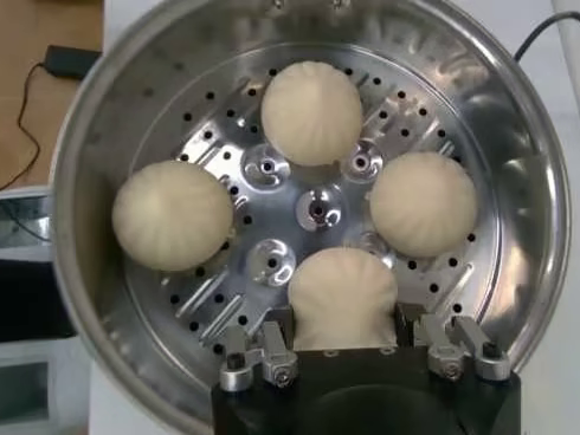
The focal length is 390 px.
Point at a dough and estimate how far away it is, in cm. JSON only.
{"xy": [313, 119], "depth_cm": 25.4}
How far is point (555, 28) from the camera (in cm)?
51.2
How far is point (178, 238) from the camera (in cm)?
24.1
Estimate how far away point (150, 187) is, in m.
0.238
